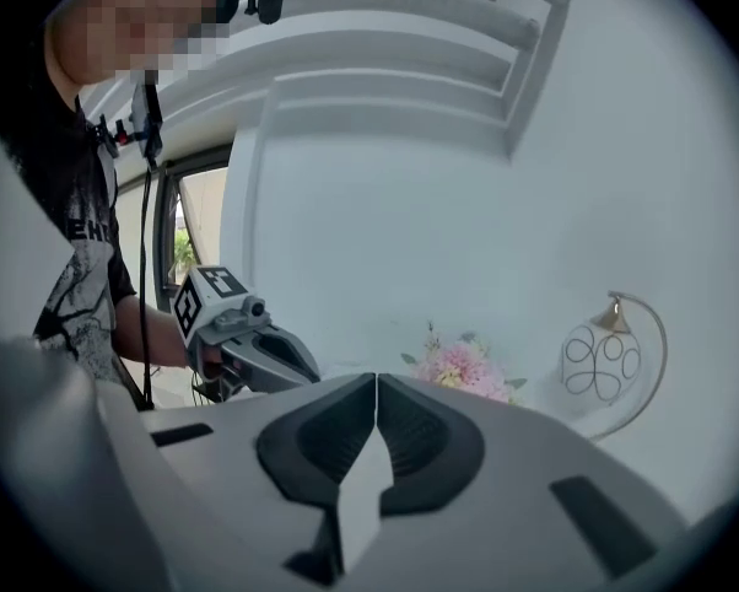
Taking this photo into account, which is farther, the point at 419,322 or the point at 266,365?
the point at 419,322

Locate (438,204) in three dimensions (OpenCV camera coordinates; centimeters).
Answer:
(22.8, -30.1, 54.7)

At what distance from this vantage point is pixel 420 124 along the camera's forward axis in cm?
48.8

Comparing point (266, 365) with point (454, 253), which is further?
point (454, 253)

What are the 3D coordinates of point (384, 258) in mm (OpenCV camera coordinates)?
(50, -122, 590)

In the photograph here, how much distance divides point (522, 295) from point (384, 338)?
0.530 metres

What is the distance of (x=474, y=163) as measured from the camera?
1.668ft

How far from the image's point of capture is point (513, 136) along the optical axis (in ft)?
1.412

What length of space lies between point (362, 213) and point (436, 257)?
0.925ft

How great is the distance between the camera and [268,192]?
0.555m

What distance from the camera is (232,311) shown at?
0.186m

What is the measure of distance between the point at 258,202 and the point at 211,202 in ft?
2.546

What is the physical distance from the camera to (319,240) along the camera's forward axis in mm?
586

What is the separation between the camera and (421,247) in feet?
1.896

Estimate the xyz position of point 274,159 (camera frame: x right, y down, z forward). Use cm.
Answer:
(-34.7, -48.6, 52.8)

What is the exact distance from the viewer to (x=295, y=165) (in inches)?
21.00

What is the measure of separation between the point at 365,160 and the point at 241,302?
1.900ft

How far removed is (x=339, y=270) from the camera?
0.604 meters

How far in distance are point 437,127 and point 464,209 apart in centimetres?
32.2

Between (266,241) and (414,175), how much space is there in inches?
21.80

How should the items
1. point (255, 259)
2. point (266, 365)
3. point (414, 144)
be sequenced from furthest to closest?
1. point (255, 259)
2. point (414, 144)
3. point (266, 365)

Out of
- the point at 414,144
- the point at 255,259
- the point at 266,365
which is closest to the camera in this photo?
the point at 266,365
